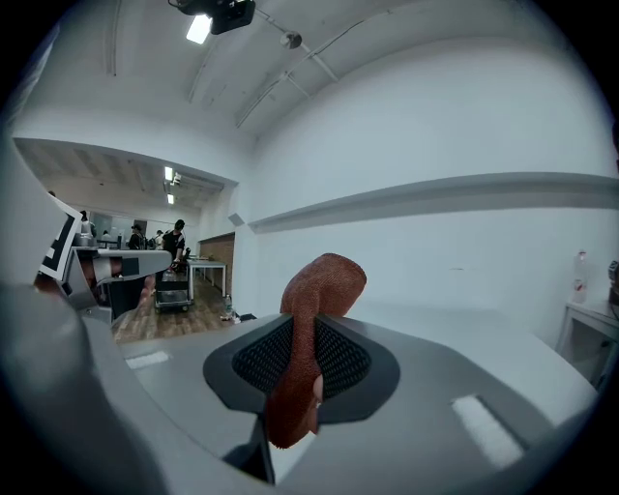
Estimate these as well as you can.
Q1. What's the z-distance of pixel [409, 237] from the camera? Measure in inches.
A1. 32 in

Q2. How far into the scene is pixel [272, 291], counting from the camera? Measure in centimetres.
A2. 168 cm

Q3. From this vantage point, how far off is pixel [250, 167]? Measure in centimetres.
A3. 203 cm

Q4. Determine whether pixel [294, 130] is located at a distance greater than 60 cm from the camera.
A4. Yes

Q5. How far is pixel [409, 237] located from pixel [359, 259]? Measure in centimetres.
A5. 37 cm

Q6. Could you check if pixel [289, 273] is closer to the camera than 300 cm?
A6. Yes

